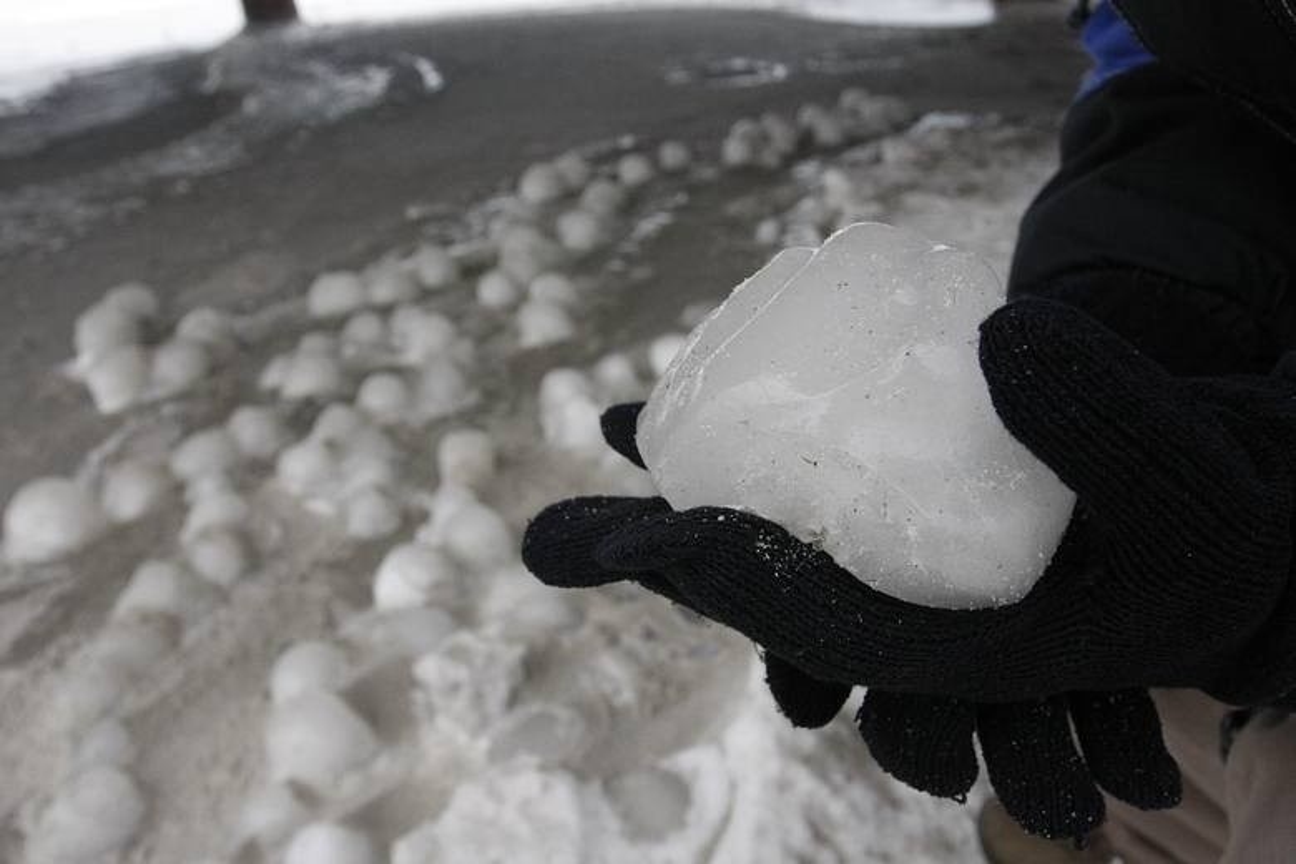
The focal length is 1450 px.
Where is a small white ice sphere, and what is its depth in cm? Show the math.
Pixel: (861, 421)
Opposite edges: (715, 314), (1047, 557)
Span in the image = √((1047 - 715)² + (557 - 314)²) = 411 px
Actual span ≈ 9.5 cm
Depth = focal length × actual span / span in the image = 1450 × 9.5 / 411 = 33.5 cm
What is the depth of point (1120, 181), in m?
0.495
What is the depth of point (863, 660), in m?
0.314
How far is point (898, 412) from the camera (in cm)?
33.0
